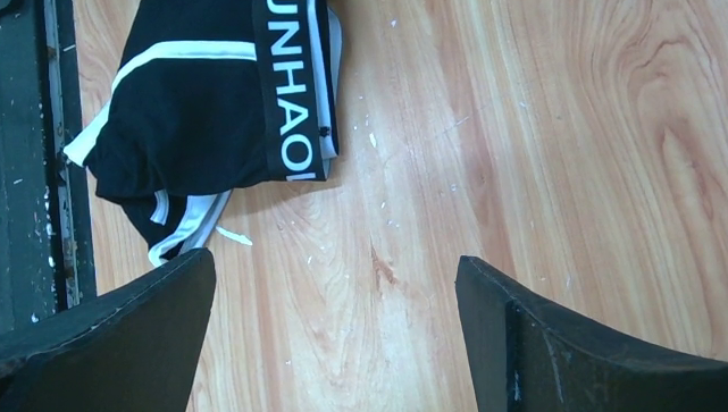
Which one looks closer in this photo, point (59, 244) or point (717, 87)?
point (717, 87)

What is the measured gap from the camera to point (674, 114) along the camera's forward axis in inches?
9.40

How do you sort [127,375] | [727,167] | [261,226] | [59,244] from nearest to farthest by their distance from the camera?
[127,375], [727,167], [261,226], [59,244]

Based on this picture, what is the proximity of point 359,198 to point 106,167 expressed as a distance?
0.144 m

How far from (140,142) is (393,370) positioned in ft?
0.616

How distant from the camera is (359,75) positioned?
0.289 metres

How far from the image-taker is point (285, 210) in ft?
0.967

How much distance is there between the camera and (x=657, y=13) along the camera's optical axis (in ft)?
0.805

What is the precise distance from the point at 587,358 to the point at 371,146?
0.222m

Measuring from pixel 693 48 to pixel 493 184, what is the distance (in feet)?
0.377

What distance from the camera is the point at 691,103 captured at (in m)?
0.237

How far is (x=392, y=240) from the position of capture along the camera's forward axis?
27.4 centimetres

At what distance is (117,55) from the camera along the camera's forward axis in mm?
346

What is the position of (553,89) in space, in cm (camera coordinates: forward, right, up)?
(25.6, 9.9, 6.1)

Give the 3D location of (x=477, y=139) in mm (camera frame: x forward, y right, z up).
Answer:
(265, 61, 36)

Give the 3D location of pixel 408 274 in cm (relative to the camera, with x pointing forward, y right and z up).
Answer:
(26.9, 2.4, -3.7)

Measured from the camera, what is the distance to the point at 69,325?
0.087 m

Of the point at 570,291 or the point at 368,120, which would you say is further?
the point at 368,120

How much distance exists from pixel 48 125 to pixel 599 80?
379 mm

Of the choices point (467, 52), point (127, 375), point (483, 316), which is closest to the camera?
point (127, 375)

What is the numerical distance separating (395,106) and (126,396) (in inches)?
8.67

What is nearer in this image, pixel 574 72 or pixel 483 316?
pixel 483 316

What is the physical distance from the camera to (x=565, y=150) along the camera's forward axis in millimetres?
252
